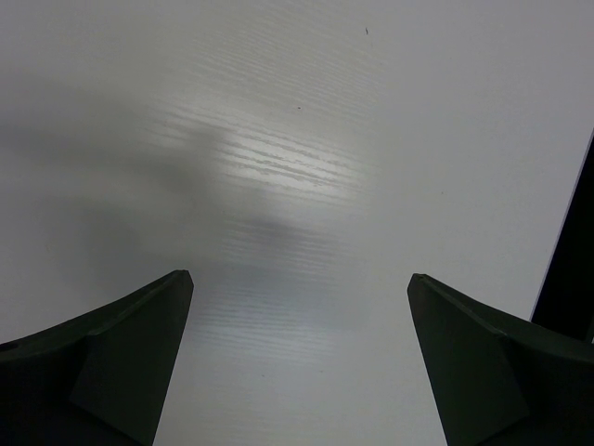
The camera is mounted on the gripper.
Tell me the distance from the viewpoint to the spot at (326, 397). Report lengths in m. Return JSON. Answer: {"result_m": 0.260}
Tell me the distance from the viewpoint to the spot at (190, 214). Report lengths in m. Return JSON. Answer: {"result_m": 0.211}
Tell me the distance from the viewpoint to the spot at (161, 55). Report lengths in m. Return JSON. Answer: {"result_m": 0.192}
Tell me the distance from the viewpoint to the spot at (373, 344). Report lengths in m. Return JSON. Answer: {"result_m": 0.263}
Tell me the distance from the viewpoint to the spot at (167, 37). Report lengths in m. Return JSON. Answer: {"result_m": 0.191}
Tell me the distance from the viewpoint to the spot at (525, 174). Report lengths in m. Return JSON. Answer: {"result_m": 0.272}
